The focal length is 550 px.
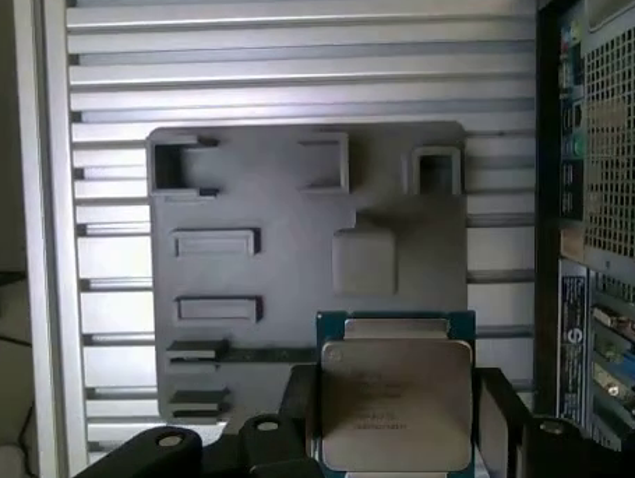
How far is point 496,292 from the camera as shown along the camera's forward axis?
1.224ft

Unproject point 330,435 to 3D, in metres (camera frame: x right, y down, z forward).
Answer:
(0.003, 0.050, 0.143)

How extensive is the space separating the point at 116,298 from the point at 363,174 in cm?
19.4

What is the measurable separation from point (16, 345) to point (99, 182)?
1.09 metres

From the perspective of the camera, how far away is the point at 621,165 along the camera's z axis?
259 millimetres

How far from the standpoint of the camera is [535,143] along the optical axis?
360 mm

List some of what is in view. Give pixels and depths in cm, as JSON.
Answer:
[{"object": "chip", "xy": [397, 400], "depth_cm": 14.0}]

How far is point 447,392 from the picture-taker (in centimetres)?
13.9

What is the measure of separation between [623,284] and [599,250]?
0.03m

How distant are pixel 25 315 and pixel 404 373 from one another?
134.3 centimetres

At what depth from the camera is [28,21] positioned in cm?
38.0

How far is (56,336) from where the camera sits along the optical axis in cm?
41.0

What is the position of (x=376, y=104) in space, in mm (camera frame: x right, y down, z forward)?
(40, -91, 366)

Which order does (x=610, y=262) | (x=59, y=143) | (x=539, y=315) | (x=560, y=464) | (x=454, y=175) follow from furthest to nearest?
(x=59, y=143)
(x=539, y=315)
(x=454, y=175)
(x=610, y=262)
(x=560, y=464)

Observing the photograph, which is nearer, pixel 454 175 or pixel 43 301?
pixel 454 175

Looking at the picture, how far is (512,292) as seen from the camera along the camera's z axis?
37.2 centimetres

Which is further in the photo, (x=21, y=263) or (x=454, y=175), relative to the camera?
(x=21, y=263)

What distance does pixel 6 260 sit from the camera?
1259 mm
